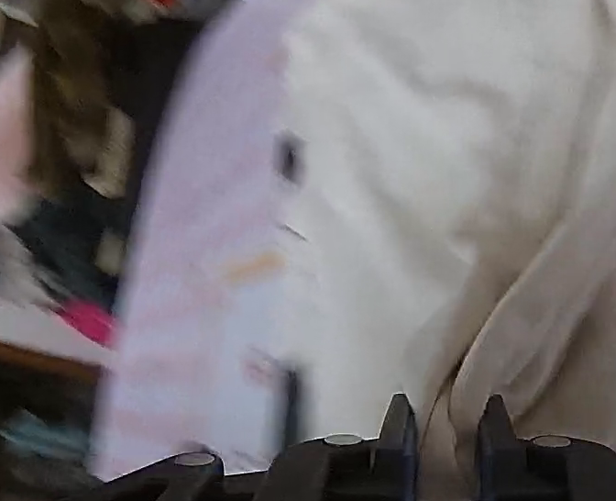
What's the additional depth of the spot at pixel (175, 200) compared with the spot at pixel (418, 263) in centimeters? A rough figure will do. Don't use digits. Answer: Forty-three centimetres
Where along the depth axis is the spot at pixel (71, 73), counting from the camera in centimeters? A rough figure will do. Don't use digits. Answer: Seventy-nine centimetres
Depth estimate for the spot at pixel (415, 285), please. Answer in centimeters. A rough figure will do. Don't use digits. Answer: Sixteen centimetres
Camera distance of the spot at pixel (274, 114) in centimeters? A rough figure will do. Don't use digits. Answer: Forty-six centimetres
